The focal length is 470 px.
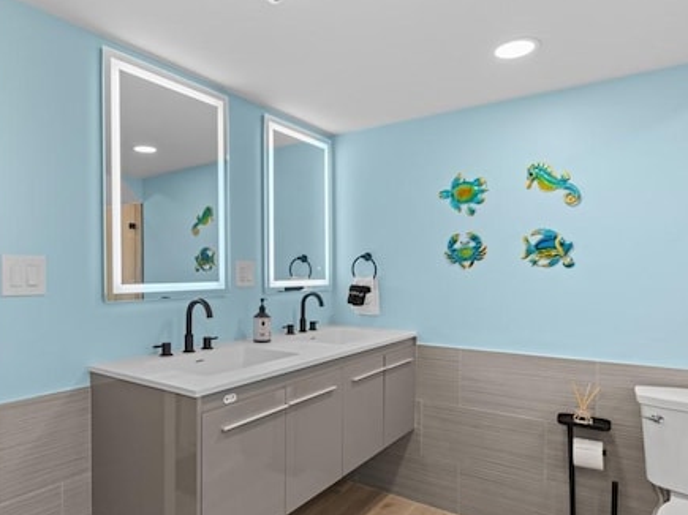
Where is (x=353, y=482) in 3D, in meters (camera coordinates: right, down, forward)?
(0.05, 1.46, 2.96)

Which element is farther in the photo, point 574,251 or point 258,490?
point 574,251

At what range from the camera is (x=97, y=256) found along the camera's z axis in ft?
5.69

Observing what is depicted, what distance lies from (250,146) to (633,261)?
1973mm

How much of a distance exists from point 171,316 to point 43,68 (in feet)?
3.49

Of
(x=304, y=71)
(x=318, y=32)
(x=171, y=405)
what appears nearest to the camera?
(x=171, y=405)

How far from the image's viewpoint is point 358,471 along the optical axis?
2.97m

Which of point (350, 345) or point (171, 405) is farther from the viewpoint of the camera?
point (350, 345)

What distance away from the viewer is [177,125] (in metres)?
2.12

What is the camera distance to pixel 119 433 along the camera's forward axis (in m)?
1.57

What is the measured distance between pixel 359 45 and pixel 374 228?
4.23ft

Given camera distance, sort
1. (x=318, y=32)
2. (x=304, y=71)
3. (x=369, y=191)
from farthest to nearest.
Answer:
(x=369, y=191)
(x=304, y=71)
(x=318, y=32)

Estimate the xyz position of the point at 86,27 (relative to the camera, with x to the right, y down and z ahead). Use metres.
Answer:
(-0.97, -0.86, 1.71)

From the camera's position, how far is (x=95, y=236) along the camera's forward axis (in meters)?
1.73

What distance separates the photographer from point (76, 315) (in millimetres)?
1654

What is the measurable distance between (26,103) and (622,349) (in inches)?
107

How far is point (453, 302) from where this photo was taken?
8.96ft

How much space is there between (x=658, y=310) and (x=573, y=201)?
632 mm

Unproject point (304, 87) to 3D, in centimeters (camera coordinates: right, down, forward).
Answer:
(-21, -85, 236)

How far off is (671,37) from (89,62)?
7.42 feet

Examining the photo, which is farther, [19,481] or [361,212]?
[361,212]

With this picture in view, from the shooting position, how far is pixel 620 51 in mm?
2068

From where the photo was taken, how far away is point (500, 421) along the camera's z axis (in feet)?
8.30
